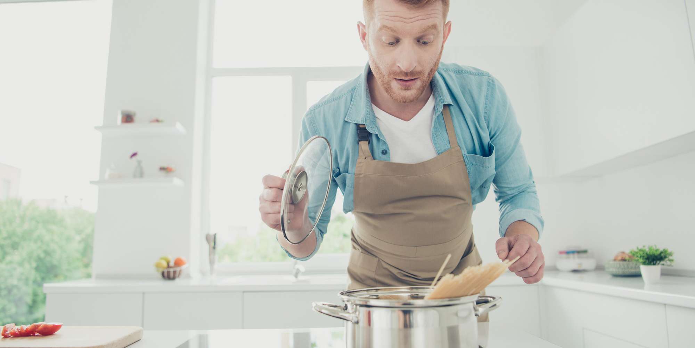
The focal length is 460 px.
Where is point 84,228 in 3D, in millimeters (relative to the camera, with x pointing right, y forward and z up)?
(-2341, 4094, -484)

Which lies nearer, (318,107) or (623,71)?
(318,107)

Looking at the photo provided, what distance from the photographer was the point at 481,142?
4.25 ft

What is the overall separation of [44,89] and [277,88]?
6.11 feet

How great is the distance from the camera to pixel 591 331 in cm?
217

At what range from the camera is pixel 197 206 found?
3.26 m

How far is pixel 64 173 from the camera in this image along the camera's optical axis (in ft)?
11.8

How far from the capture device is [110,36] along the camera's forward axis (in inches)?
131

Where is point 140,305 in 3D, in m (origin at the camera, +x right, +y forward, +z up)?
(-1.16, 2.56, -0.73)

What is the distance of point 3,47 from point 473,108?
4022mm

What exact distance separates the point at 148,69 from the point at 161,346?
2.77 metres

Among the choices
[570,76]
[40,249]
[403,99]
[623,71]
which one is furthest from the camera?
[40,249]

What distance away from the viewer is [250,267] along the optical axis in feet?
10.8

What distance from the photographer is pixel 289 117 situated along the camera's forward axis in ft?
11.4

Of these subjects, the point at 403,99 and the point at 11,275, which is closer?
the point at 403,99

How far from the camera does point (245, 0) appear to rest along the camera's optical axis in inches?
143

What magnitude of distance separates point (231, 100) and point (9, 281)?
247 cm

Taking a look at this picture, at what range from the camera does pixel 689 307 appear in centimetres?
156

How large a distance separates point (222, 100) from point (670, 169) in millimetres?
2907

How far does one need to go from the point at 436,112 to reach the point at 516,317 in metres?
1.79

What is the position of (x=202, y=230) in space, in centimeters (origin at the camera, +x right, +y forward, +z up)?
(-106, 335, -41)

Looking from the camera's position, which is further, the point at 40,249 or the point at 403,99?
the point at 40,249

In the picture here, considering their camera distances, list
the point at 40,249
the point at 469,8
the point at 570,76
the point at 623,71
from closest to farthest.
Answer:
1. the point at 623,71
2. the point at 570,76
3. the point at 469,8
4. the point at 40,249
